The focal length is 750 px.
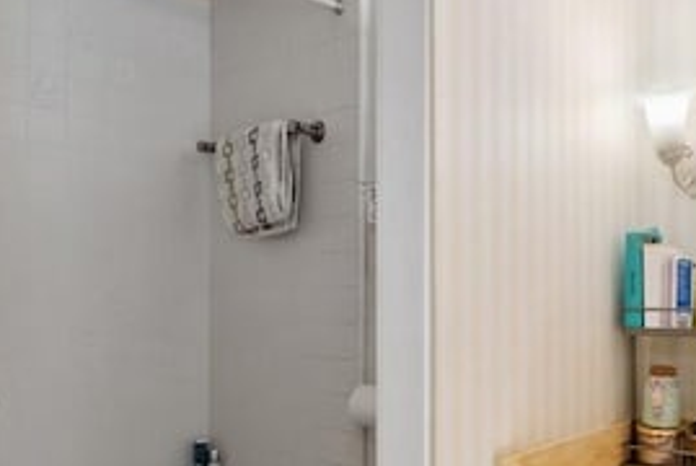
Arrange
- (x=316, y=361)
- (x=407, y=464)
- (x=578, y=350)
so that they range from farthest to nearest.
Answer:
(x=316, y=361)
(x=578, y=350)
(x=407, y=464)

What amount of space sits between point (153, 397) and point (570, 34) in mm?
2036

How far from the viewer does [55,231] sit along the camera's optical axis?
2704mm

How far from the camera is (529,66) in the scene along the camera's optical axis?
1.30 m

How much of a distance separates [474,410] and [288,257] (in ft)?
5.04

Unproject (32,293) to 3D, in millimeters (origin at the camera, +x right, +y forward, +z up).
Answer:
(-943, 2646, -199)

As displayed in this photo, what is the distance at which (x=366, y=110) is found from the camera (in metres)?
2.36

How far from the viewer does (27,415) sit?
260cm

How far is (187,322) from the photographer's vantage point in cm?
294

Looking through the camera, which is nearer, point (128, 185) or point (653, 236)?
point (653, 236)

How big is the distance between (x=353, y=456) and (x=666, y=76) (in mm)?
1444

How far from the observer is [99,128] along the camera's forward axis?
2.79 m

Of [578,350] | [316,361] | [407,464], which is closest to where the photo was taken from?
[407,464]

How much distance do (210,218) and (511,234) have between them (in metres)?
1.92

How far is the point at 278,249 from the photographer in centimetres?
268

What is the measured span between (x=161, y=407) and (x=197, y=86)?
1167mm

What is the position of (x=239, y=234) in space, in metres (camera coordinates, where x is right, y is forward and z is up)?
(-0.34, 2.73, -0.01)

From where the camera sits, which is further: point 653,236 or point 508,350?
point 653,236

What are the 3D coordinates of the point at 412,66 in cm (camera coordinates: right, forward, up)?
(10, 115, 25)

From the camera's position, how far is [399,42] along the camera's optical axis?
1.18m

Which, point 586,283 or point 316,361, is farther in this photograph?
point 316,361

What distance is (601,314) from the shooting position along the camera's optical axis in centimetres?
144

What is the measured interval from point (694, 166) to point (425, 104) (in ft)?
2.21
